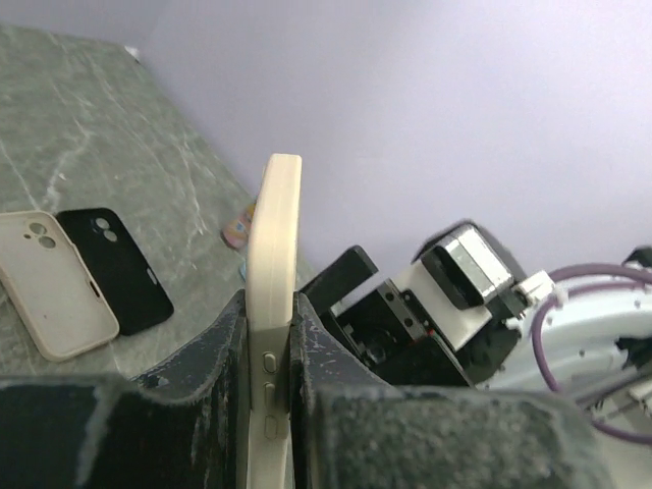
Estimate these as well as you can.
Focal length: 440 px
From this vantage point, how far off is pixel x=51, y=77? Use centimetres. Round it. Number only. 57
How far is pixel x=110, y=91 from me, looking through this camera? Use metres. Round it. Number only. 0.66
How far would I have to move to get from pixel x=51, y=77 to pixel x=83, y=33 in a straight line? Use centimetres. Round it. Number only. 17
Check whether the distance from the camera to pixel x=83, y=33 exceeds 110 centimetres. no
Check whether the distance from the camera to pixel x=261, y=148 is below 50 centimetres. no
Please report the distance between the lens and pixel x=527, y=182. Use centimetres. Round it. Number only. 73
